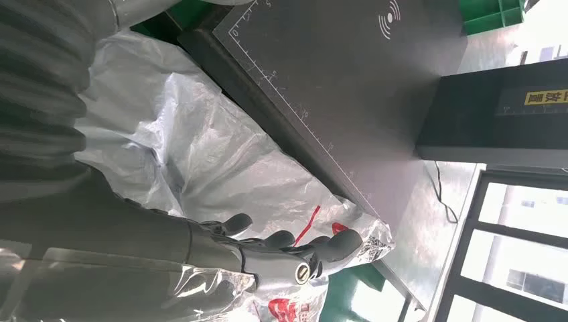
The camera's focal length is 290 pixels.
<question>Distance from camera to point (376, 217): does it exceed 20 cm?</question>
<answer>yes</answer>
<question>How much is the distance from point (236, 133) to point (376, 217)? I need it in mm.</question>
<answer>It comes to 192 mm.</answer>
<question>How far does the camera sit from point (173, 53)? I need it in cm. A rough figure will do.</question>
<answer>Around 19 cm.</answer>
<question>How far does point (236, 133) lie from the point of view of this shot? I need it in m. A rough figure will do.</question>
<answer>The depth is 0.21 m.</answer>
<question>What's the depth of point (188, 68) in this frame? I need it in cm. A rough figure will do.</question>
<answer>Depth: 19 cm.</answer>
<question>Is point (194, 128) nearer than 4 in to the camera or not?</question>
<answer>no</answer>
